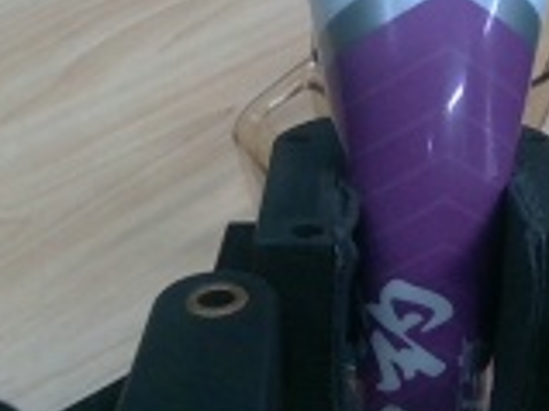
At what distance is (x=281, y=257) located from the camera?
0.254ft

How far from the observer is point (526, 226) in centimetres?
7.9

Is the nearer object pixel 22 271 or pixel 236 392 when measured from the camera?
pixel 236 392

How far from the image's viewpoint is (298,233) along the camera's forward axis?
8.0cm

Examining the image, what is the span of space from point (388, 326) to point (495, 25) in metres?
0.037

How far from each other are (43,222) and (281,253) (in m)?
0.228

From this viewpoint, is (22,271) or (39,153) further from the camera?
(39,153)

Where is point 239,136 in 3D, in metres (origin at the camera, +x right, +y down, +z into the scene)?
(-0.009, -0.019, 0.208)

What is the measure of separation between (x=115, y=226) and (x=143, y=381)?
228 millimetres

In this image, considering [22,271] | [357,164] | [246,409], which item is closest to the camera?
[246,409]

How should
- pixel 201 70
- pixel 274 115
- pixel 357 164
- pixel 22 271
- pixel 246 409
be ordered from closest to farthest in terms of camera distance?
pixel 246 409 → pixel 357 164 → pixel 274 115 → pixel 22 271 → pixel 201 70

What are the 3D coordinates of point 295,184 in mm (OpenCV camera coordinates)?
(3, -2, 88)

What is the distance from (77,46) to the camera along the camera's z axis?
0.340 m

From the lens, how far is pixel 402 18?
79 millimetres

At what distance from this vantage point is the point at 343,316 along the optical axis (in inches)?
3.24

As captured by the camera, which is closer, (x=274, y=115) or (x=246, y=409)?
(x=246, y=409)

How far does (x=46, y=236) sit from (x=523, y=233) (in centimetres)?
23.3

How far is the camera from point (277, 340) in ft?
0.228

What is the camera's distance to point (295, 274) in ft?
0.256

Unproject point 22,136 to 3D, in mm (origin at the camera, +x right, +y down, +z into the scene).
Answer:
(-101, -28, 311)

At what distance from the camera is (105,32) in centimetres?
34.4

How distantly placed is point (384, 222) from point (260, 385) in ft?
0.098
